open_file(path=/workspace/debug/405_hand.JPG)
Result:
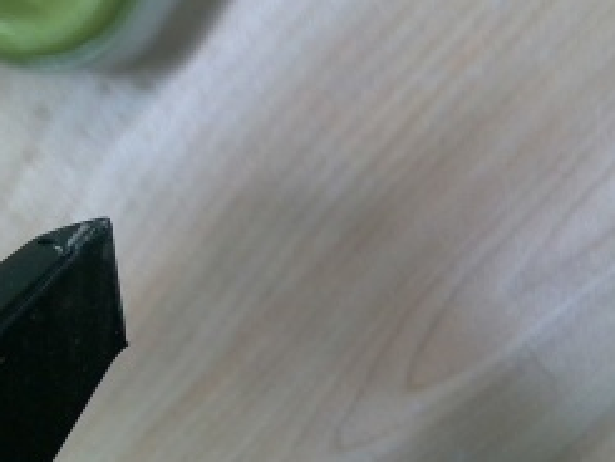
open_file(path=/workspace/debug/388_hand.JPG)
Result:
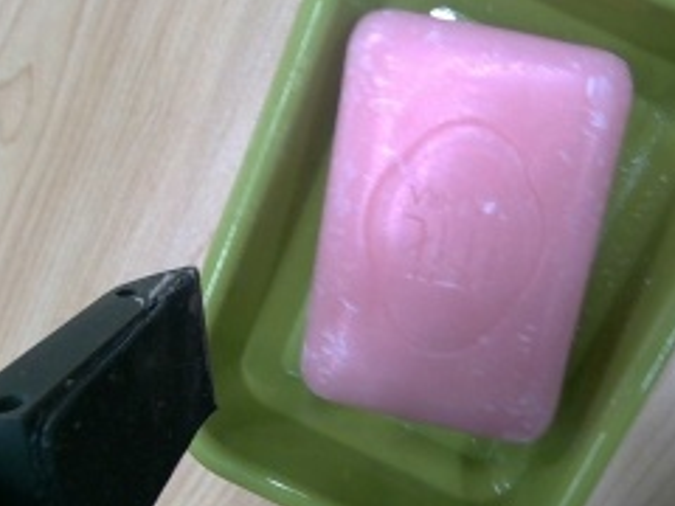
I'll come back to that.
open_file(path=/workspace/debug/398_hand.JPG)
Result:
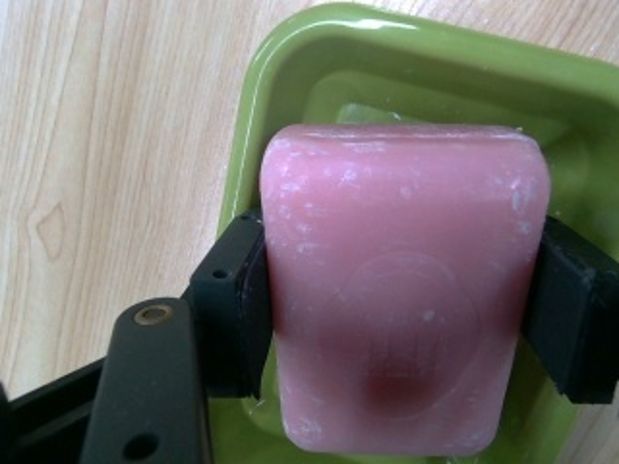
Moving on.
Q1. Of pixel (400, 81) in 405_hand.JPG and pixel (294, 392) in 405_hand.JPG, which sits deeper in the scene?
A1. Farther: pixel (294, 392) in 405_hand.JPG

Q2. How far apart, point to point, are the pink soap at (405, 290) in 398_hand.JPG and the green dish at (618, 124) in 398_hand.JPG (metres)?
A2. roughly 0.057 m

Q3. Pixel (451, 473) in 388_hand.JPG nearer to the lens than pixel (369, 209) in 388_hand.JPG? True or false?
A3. False.

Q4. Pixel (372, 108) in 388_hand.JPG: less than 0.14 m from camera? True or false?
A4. True.

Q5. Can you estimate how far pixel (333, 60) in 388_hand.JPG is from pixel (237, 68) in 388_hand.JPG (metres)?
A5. roughly 0.042 m

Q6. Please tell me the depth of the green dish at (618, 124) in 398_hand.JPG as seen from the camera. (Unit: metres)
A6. Maybe 0.080 m.

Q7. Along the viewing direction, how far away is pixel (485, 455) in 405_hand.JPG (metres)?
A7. Pixel (485, 455) in 405_hand.JPG sits about 0.157 m away.

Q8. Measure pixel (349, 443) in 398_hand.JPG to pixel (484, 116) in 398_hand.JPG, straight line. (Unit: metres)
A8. About 0.076 m, straight-line.

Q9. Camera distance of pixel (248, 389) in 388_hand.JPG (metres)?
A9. Pixel (248, 389) in 388_hand.JPG sits about 0.148 m away.

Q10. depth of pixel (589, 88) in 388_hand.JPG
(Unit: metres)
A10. I'd say 0.100 m.

